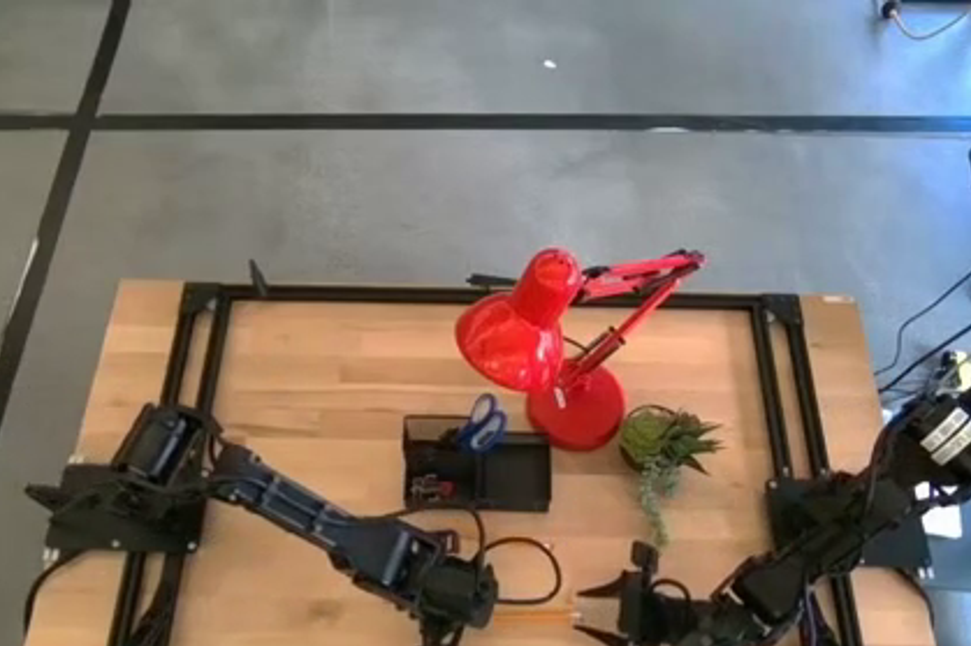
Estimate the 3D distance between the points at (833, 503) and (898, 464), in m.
0.16
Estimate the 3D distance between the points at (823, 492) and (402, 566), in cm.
52.3
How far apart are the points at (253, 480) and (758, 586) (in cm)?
54.1
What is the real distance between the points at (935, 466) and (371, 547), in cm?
55.2
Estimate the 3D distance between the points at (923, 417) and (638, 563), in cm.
35.3
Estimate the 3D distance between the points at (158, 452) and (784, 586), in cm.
64.6
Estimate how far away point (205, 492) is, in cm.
68.1
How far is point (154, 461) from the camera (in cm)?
68.2
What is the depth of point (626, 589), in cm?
90.5
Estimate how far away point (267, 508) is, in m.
0.70
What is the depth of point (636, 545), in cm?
90.7
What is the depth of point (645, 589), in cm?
90.9
